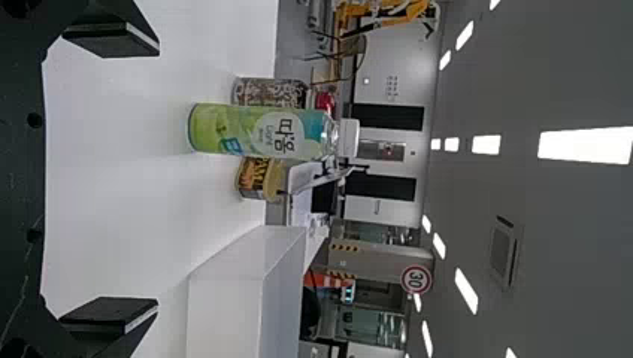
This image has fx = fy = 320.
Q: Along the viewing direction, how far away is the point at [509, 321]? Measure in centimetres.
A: around 364.9 centimetres
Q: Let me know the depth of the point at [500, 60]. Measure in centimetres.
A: around 475.9 centimetres
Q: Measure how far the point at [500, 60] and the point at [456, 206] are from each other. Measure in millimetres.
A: around 2751 millimetres
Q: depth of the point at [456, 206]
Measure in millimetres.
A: around 6256 millimetres
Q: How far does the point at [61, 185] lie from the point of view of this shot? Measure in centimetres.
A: around 21.0 centimetres
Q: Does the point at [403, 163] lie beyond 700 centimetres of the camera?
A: yes
